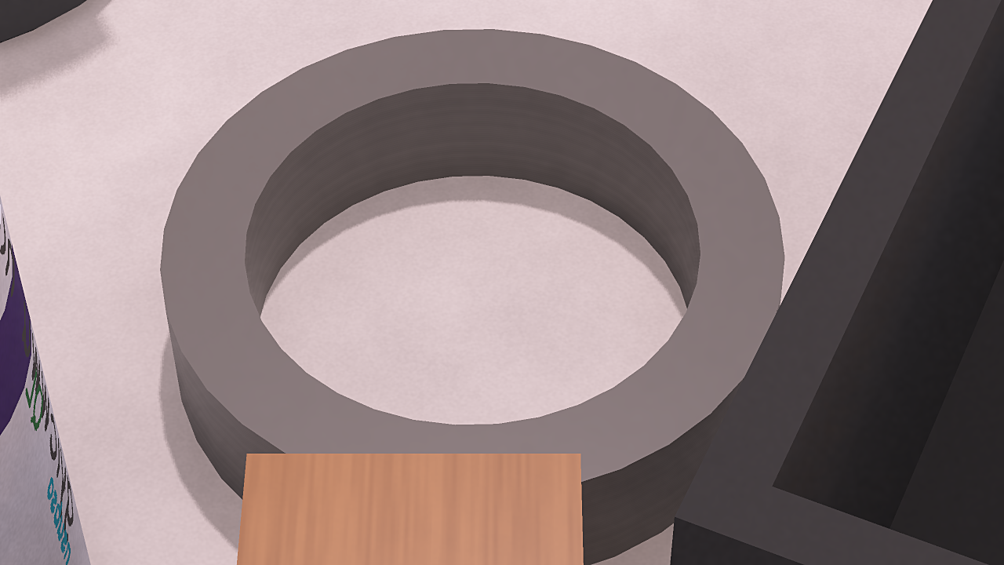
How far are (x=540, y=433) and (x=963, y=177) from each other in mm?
85

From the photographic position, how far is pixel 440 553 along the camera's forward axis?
1.015 feet

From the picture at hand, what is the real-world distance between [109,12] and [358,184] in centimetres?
7.3

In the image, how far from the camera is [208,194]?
39.5cm

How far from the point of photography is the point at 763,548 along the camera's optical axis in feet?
0.765

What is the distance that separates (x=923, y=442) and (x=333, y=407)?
9.7 cm

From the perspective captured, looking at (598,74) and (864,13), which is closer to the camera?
(598,74)

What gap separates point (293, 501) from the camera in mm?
315

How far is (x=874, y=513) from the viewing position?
345mm

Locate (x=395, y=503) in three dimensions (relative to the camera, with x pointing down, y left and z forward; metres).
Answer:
(0.030, 0.014, 0.315)

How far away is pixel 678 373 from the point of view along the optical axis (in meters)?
0.370

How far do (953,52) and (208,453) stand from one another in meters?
0.159

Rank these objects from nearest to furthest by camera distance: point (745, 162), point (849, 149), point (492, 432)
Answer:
point (492, 432)
point (745, 162)
point (849, 149)

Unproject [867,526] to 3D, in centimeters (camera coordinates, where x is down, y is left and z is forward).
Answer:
(2.5, -3.7, 23.5)

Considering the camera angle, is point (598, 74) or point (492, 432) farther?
point (598, 74)

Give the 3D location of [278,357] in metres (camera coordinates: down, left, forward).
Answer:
(0.012, 0.036, 0.372)

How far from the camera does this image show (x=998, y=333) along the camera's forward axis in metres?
0.402

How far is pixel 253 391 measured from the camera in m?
0.368

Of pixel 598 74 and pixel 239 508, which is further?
pixel 598 74

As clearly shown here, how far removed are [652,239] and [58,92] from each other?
0.119 meters

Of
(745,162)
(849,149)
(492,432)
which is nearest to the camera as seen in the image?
(492,432)

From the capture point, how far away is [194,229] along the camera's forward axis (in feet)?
1.280

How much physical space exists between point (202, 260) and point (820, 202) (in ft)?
0.381
